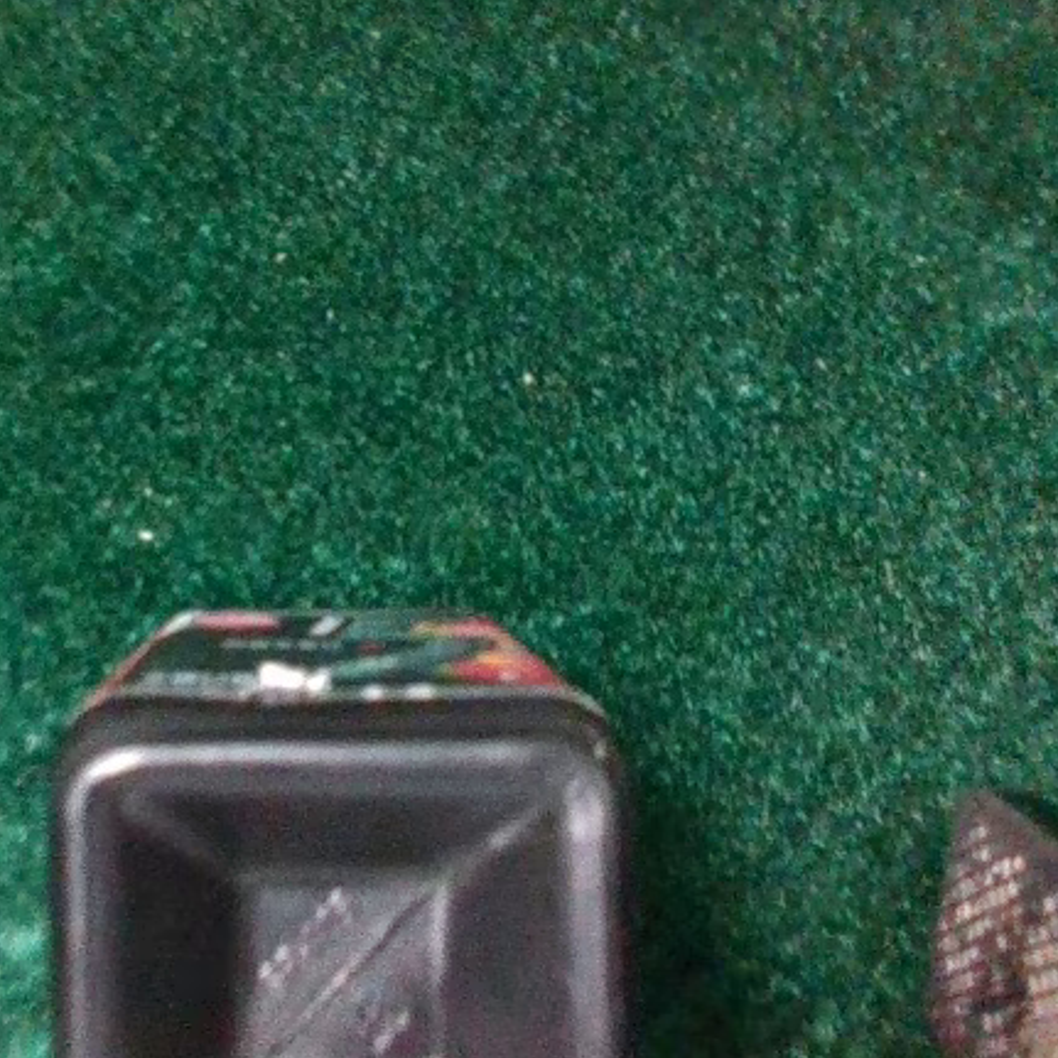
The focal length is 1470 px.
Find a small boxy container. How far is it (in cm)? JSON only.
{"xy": [339, 828], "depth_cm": 9.9}
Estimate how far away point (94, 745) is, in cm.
9.7
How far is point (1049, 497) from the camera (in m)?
0.176
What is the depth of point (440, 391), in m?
0.174
